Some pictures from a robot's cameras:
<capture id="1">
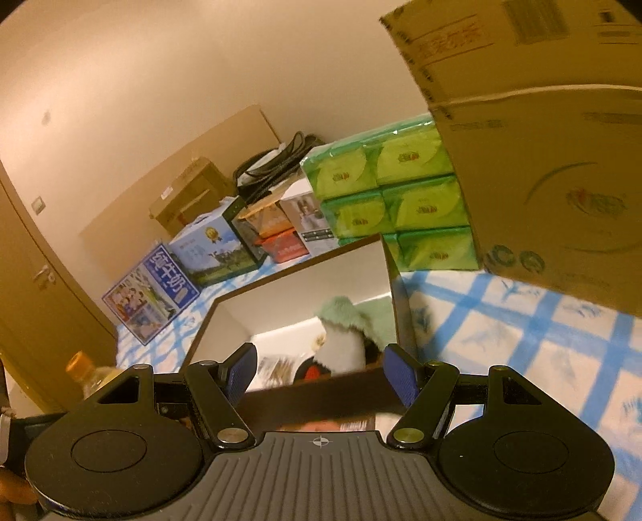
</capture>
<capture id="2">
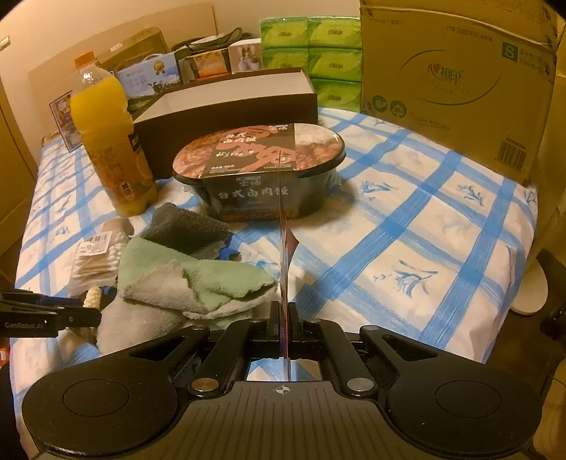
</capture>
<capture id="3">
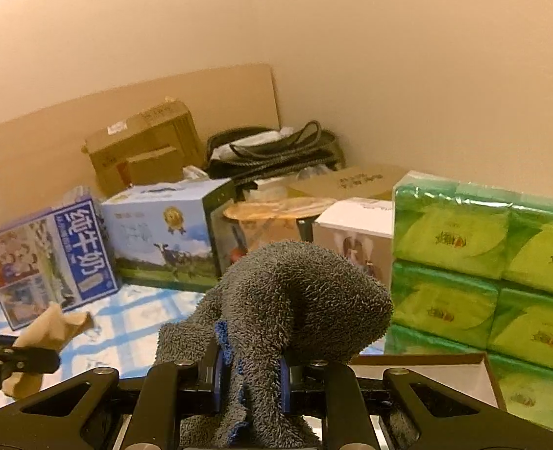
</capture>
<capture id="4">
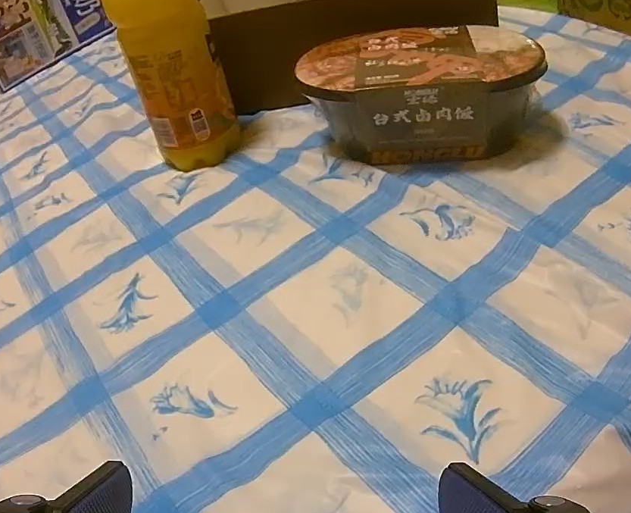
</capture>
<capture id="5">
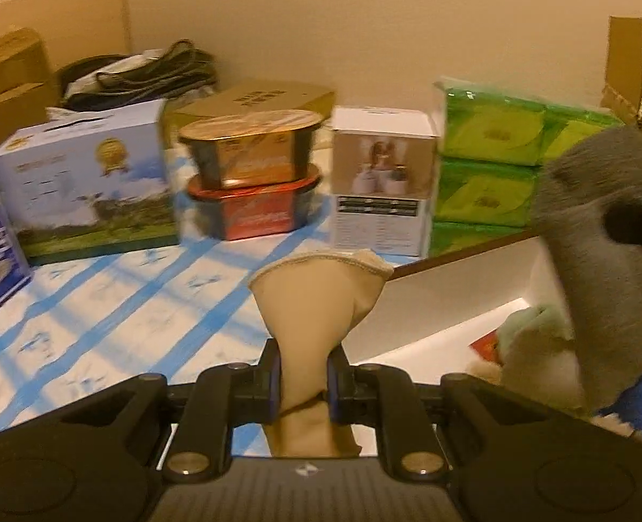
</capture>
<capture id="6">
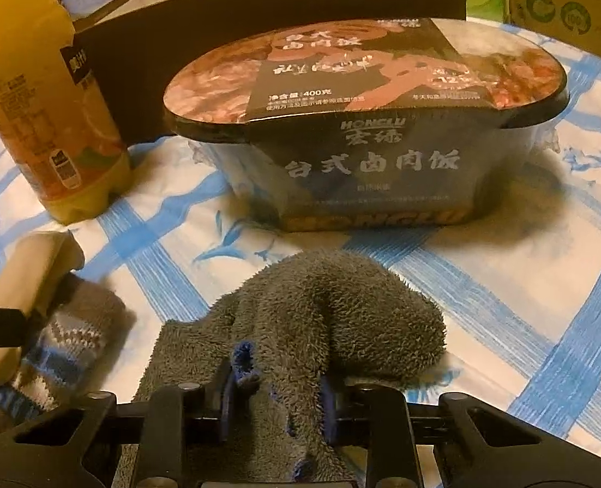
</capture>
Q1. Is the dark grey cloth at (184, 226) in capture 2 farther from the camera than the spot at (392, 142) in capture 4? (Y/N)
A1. N.

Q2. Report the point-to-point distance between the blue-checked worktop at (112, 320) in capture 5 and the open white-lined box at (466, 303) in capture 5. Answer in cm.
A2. 43.5 cm.

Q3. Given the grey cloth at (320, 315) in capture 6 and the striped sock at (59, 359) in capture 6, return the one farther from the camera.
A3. The striped sock.

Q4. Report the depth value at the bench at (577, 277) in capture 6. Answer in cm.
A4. 17.8 cm.

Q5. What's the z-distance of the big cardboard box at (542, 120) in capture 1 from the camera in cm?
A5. 20.0 cm.

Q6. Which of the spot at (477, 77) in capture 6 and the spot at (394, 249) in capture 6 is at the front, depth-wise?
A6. The spot at (477, 77) in capture 6.

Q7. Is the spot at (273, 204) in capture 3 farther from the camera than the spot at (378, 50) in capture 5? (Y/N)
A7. N.

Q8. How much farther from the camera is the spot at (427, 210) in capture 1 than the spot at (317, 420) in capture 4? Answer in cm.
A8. 12.2 cm.

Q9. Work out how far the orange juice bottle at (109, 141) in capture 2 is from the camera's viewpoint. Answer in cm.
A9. 29.4 cm.

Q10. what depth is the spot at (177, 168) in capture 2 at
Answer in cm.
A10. 29.0 cm.

